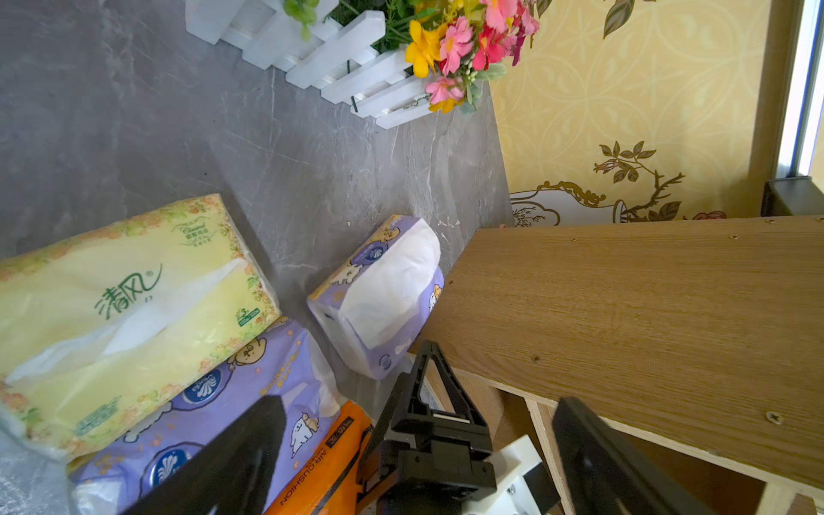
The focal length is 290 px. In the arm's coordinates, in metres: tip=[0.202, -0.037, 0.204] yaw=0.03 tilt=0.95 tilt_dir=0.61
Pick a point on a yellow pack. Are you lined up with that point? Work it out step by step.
Yellow pack: pixel (125, 303)
Spot straight below the gripper: (243, 328)
Offset right in the image ~ -0.057 m
Offset up in the image ~ 0.025 m
Image right, in the arm's axes = (cos(yaw), sin(yaw)) = (cos(0.03), sin(0.03)) = (1.000, 0.030)
Image up, in the arm's axes = (-sin(yaw), cos(yaw)) = (-0.030, 1.000)
Move = offset right * image right + offset up * image up = -0.057 * (1.000, 0.030) + 0.025 * (-0.030, 1.000) = (-0.058, 0.023) m
Goal = tip + move = (0.202, -0.037) + (-0.058, 0.023) = (0.144, -0.014) m
Distance to move = sqrt((-0.058)**2 + 0.023**2) = 0.062 m
Lined up (within 0.02 m)? 0.062 >= 0.02, so no
